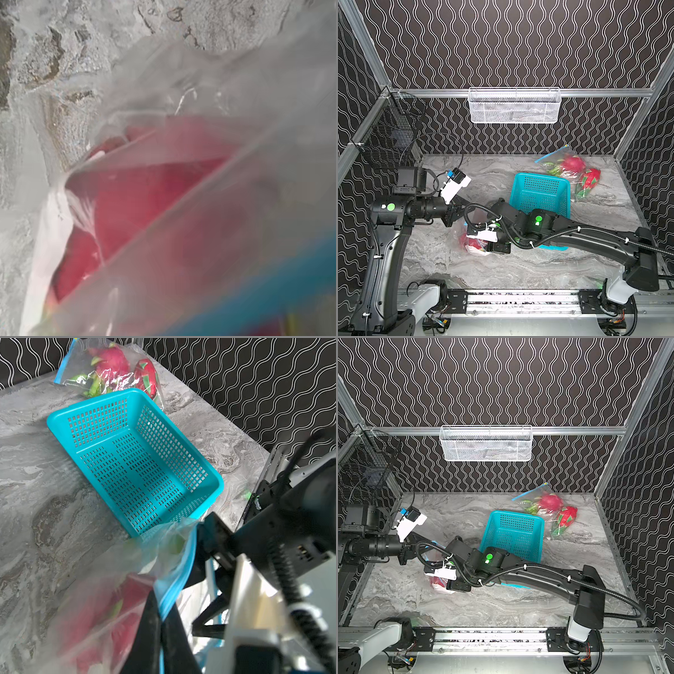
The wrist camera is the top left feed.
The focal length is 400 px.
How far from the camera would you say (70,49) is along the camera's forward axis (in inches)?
12.64

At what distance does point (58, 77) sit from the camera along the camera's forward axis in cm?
31.3

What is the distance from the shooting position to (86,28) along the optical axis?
329 millimetres

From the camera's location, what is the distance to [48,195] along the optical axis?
0.289 metres

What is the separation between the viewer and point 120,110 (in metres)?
0.321

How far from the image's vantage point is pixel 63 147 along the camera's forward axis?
0.987 feet

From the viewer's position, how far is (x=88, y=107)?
12.34 inches

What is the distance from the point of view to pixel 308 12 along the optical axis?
0.395m

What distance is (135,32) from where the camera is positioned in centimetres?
34.1
